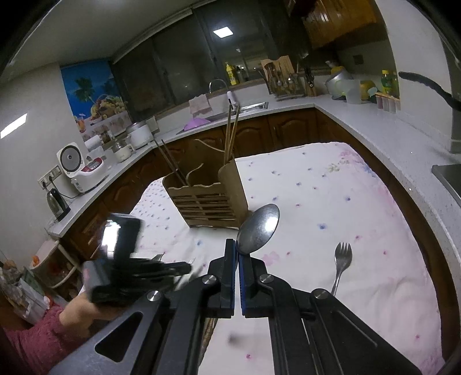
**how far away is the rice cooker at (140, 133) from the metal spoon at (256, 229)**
Approx. 192.2 cm.

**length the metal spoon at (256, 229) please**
Approx. 3.8 cm.

